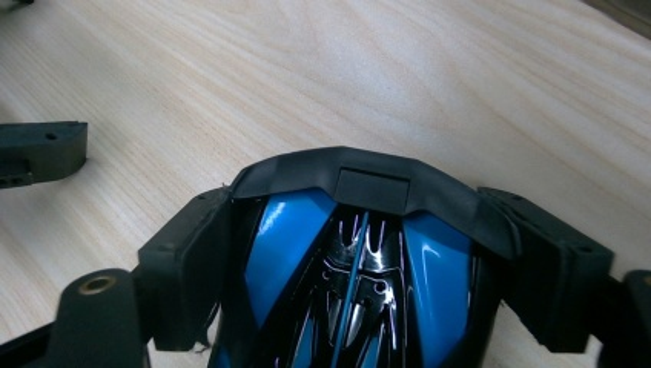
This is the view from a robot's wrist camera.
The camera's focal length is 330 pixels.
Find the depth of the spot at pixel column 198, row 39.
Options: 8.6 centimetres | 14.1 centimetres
14.1 centimetres
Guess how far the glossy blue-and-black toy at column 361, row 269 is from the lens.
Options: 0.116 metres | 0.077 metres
0.077 metres
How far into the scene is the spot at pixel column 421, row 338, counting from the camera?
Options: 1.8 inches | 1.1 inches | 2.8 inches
2.8 inches
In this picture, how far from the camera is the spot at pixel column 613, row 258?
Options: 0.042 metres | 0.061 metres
0.061 metres
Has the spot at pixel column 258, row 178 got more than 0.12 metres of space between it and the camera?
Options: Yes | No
No
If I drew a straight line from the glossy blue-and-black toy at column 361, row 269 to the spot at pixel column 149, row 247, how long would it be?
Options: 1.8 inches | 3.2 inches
1.8 inches
